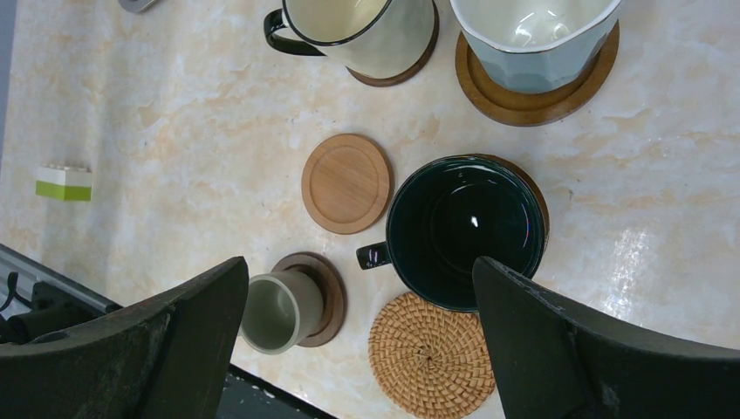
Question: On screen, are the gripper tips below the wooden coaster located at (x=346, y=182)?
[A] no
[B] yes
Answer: [B]

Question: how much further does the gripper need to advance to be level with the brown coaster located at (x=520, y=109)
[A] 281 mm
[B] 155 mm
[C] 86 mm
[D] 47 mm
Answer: [B]

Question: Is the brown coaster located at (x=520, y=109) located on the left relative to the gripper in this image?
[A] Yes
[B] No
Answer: [B]

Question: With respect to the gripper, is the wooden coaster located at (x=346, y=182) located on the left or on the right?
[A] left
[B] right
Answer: [A]

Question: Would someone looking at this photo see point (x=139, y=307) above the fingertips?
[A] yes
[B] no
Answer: [B]

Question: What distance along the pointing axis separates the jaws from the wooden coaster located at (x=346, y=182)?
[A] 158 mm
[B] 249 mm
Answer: [A]

